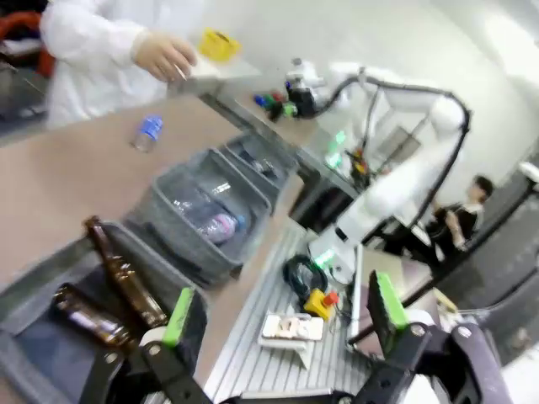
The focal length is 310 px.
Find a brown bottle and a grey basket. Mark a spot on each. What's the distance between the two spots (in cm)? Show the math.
Brown bottle: at (120, 271), depth: about 40.2 cm
Grey basket: at (208, 168), depth: about 75.0 cm
Difference across the image: about 19.9 cm
Depth difference = 75.0 - 40.2 = 34.8 cm
Distance = sqrt(difference across the image^2 + depth difference^2) = sqrt(19.9^2 + 34.8^2) = 40.1 cm
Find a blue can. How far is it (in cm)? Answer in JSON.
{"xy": [146, 138], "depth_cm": 72.1}
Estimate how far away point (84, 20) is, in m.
0.488
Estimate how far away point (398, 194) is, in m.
0.868
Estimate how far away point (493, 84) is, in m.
2.419
